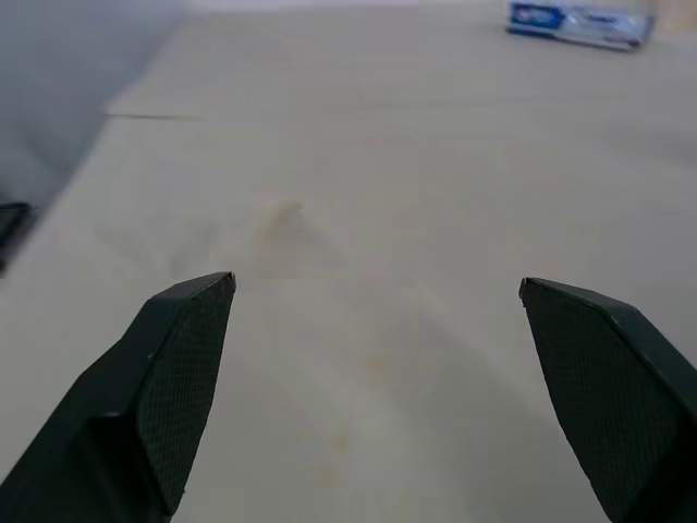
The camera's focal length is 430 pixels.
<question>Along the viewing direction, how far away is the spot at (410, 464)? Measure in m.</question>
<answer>~0.12 metres</answer>
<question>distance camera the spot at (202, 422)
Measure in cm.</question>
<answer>~8 centimetres</answer>
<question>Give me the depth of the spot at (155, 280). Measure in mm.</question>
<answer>~197 millimetres</answer>
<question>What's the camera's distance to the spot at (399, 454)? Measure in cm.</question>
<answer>~13 centimetres</answer>
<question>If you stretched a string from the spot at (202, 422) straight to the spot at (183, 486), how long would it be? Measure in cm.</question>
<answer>~1 centimetre</answer>
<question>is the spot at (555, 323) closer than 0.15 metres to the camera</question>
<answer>Yes</answer>
